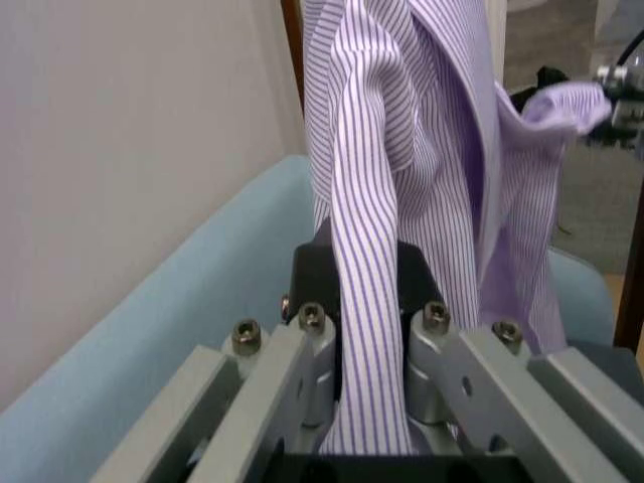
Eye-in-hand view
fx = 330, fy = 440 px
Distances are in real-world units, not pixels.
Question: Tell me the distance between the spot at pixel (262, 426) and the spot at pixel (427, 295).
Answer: 6.7cm

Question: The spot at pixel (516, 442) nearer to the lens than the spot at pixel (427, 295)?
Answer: Yes

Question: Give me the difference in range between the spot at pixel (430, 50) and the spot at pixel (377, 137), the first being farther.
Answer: 3.2cm

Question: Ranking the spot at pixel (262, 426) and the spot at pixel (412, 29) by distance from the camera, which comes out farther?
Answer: The spot at pixel (412, 29)

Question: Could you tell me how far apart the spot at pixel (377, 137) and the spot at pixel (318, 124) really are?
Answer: 5.0cm

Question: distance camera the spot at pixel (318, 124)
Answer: 16.7cm

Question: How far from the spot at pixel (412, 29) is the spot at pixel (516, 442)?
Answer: 13.7cm

